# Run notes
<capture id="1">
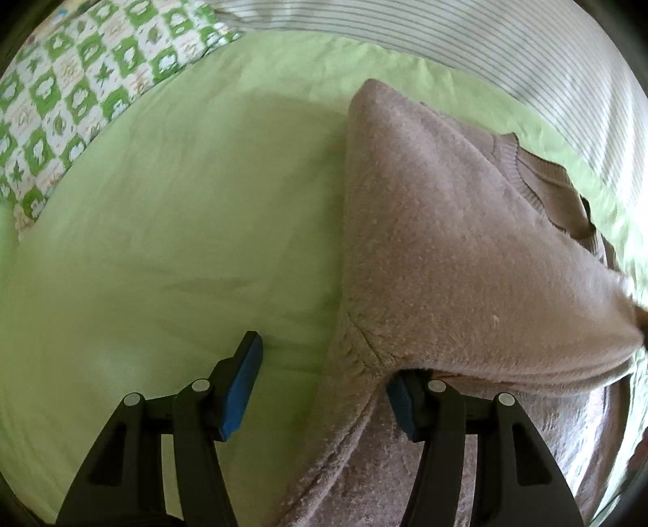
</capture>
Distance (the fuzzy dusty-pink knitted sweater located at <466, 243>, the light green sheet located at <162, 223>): 17.7 cm
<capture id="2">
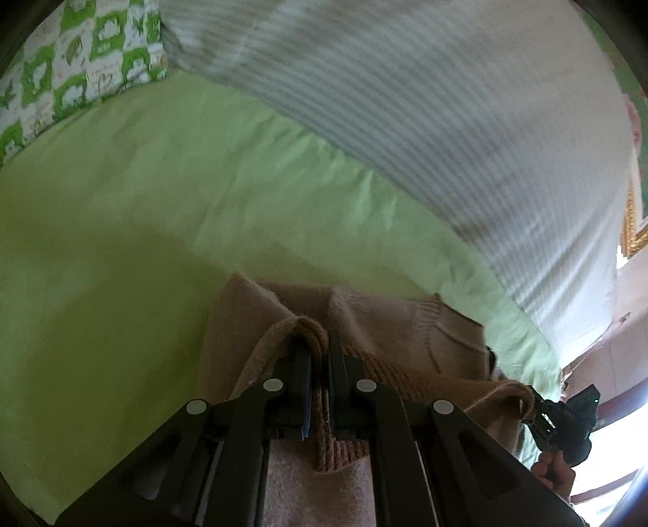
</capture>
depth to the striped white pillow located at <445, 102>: 14.5 cm
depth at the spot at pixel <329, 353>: 9.7 cm
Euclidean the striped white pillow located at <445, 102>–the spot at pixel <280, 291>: 18.9 cm
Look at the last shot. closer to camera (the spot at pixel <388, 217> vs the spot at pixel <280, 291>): the spot at pixel <280, 291>
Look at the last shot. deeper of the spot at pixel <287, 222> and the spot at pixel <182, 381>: the spot at pixel <287, 222>
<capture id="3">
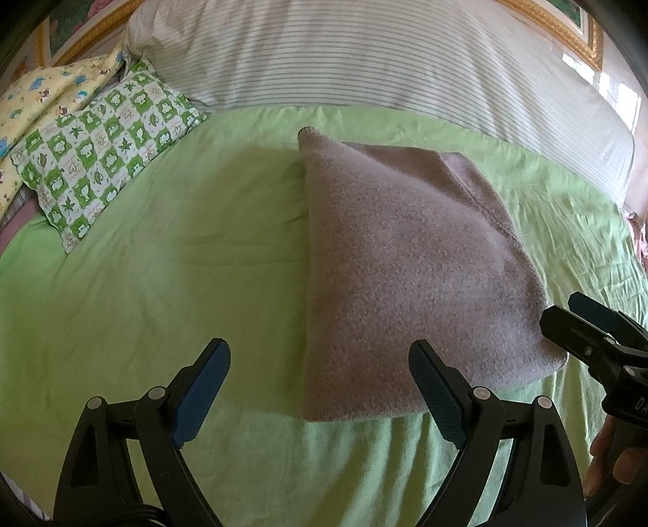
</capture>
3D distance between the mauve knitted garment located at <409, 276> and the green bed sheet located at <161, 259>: 25.3 cm
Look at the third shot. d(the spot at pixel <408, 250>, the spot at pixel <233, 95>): 44.6 cm
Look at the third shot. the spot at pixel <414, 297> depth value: 16.7 cm
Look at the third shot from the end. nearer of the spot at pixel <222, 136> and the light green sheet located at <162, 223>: the light green sheet located at <162, 223>
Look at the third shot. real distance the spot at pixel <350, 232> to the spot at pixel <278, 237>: 9.8 cm
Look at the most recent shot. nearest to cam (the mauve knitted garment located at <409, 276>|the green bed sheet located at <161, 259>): the mauve knitted garment
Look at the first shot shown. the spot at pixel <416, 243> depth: 10.4 cm
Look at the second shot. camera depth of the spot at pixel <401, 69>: 13.7 cm
